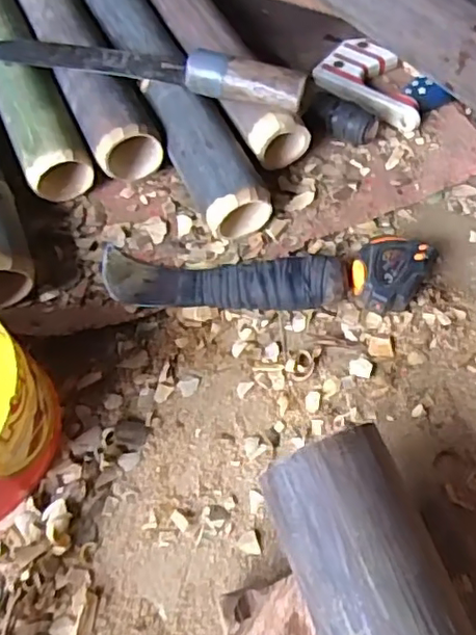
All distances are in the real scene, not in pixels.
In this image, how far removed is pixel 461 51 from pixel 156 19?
12.06 inches

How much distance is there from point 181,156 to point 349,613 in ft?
1.23

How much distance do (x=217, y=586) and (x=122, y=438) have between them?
123mm

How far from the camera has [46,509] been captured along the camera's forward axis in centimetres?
44.8

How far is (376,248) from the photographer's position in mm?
504

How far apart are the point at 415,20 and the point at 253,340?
327 millimetres

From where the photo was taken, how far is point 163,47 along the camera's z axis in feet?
1.90

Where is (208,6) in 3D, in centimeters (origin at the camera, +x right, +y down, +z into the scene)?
(-2.9, -31.5, 60.1)

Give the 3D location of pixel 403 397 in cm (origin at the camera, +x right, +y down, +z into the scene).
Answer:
(13.2, 6.0, 48.7)

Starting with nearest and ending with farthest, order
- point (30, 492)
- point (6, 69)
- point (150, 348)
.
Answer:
1. point (30, 492)
2. point (150, 348)
3. point (6, 69)

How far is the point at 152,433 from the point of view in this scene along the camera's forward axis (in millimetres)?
489

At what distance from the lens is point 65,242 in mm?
553

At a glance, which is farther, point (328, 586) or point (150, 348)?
point (150, 348)

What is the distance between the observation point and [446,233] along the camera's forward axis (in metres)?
0.55

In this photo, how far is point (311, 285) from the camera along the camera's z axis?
19.44 inches

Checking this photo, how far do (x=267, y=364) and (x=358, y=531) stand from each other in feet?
0.60

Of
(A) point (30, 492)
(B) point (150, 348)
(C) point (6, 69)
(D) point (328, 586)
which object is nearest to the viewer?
(D) point (328, 586)

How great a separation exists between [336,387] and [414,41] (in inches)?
12.78

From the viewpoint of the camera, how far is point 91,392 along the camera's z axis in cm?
50.1

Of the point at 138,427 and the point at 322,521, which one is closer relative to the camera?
the point at 322,521

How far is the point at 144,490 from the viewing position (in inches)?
18.61

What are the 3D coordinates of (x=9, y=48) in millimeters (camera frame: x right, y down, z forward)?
(-211, -256, 583)

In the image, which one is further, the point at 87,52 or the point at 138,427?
the point at 87,52
